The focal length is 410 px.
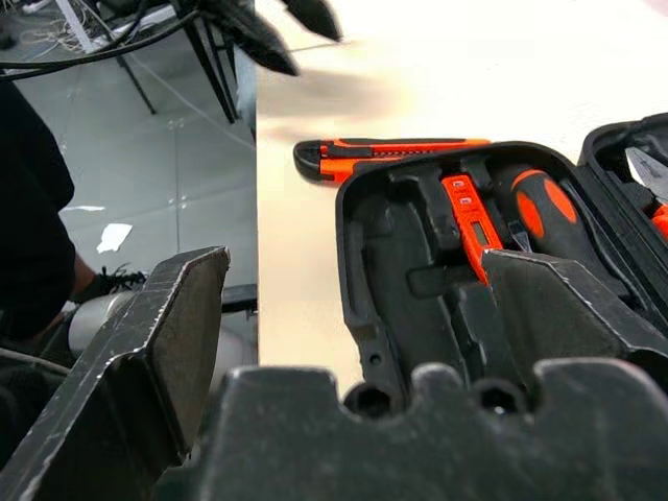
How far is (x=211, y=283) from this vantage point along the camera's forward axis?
0.087 m

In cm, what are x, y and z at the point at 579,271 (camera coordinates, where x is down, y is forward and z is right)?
(0.4, 7.3, 4.4)

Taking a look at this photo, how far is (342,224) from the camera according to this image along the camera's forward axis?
0.228 meters

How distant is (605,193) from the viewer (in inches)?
8.76

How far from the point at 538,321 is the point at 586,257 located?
0.153m

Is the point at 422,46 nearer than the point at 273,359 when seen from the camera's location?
No

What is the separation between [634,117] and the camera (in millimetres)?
292

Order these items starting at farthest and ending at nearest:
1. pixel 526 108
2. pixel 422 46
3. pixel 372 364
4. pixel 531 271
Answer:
pixel 422 46
pixel 526 108
pixel 372 364
pixel 531 271

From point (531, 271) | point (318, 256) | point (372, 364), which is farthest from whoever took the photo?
point (318, 256)

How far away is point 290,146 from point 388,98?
0.313 ft

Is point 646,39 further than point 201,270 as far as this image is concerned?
Yes

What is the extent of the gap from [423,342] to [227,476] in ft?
0.564

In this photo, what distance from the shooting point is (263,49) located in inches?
12.18

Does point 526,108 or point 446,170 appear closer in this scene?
point 446,170

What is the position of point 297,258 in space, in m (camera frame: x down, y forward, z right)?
(0.005, 0.251, -0.019)

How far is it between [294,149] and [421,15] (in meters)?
0.263

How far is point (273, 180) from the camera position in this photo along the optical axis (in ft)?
0.977

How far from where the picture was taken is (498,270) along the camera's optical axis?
0.095 meters

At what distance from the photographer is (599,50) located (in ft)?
1.156

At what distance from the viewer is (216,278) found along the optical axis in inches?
3.63

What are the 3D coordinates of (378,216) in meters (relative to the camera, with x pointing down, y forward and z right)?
(-0.020, 0.249, 0.029)

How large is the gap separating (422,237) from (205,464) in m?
0.209

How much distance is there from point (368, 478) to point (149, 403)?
0.037 metres
